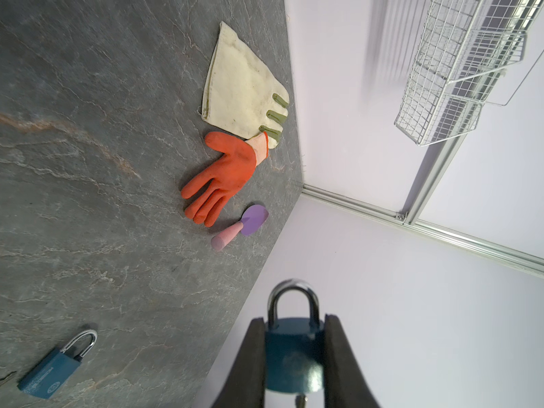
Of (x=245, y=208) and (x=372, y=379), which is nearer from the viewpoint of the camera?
(x=245, y=208)

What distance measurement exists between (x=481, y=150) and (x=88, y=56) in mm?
687

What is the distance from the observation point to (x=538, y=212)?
1.706 feet

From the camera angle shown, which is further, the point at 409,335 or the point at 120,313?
the point at 409,335

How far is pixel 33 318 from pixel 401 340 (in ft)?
2.409

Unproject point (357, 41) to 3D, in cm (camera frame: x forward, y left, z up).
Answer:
(45.8, -18.0, 31.5)

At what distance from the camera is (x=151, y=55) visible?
260 mm

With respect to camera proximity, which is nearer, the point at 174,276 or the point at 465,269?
the point at 174,276

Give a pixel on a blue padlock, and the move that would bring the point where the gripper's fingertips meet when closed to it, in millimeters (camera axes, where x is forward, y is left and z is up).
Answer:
[293,357], offset (-10, -1, -3)

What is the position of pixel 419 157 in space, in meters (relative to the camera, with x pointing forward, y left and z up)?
(0.586, -0.399, 0.116)

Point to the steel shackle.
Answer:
(293, 300)

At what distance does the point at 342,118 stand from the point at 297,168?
0.214m

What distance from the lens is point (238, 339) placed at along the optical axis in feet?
2.126

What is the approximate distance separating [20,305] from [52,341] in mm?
57

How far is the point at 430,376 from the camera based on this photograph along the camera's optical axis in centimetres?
56.1

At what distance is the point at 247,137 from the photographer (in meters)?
0.443

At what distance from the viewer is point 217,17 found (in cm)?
31.7

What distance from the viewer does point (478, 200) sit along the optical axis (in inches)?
22.67

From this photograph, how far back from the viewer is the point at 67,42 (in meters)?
0.201
